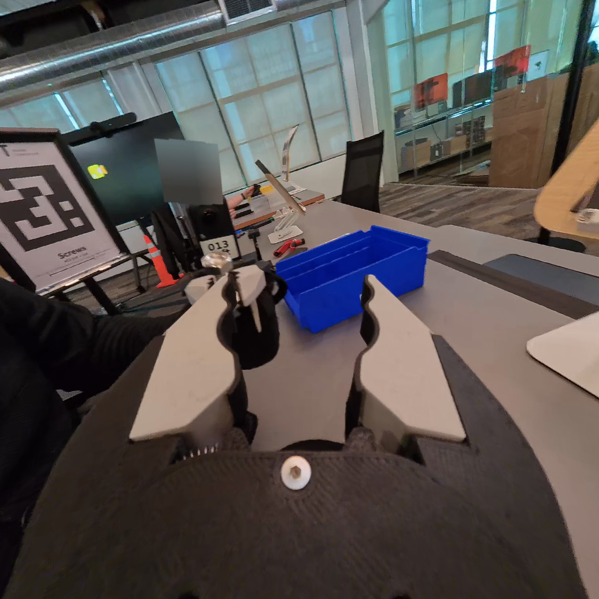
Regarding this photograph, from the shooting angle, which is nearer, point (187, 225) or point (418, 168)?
point (187, 225)

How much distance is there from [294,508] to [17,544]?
12.73 inches

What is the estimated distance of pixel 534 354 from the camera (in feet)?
1.086

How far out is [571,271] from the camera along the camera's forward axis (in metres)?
0.448

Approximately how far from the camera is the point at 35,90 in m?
3.528

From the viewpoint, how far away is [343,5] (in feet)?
12.942

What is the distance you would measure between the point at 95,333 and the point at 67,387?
0.302 feet

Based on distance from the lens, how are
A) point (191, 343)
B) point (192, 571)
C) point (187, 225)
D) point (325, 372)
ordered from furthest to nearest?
point (187, 225) > point (325, 372) > point (191, 343) > point (192, 571)

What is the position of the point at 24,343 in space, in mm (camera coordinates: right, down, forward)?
(-353, 56, 323)

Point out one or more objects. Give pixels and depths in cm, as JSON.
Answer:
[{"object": "grey table", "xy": [486, 311], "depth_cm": 42.9}, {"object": "signboard", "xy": [48, 214], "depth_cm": 55.5}, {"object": "blue plastic bin", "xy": [353, 275], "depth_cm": 46.4}]

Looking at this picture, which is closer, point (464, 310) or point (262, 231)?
point (464, 310)

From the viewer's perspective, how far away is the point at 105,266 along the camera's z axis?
0.648 meters

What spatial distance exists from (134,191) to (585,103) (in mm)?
4857

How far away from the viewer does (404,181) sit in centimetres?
481.2

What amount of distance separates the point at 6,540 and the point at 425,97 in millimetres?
6033

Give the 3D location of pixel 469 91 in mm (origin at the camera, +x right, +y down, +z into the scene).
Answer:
(2847, -3467, 4196)

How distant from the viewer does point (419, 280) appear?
0.531m

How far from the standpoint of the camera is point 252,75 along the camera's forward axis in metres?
4.166
